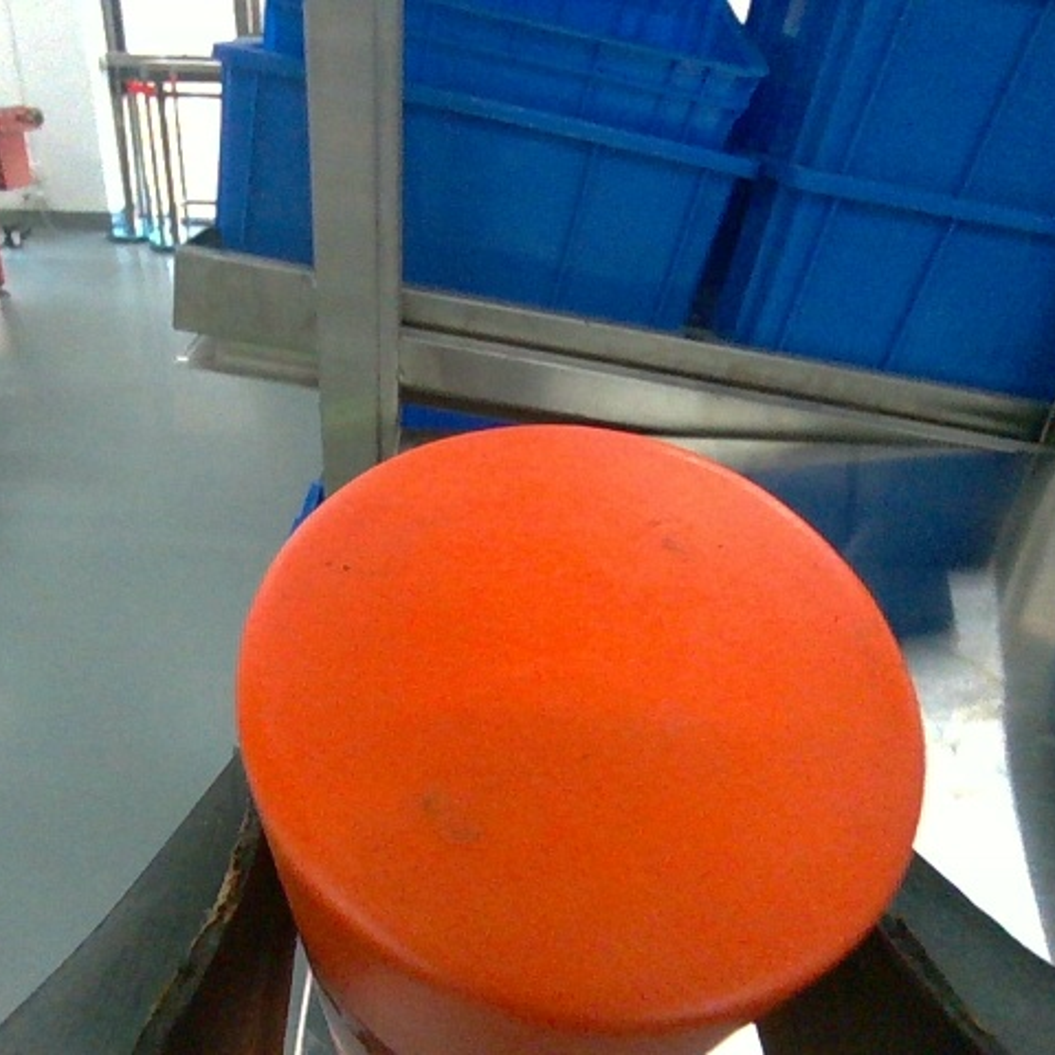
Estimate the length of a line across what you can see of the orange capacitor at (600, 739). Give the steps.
Actual size ≈ 4.9 cm
Edges: (238, 739), (922, 739)
Size in the image = 922 - 238 = 684 px
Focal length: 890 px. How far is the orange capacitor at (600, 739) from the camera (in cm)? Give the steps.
Depth = focal length * actual size / size in the image = 890 * 4.9 / 684 = 6.4 cm
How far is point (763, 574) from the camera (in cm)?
6.5
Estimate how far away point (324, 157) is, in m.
0.64
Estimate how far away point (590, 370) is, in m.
0.73
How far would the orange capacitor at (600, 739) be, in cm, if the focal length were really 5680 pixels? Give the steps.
Depth = focal length * actual size / size in the image = 5680 * 4.9 / 684 = 40.7 cm
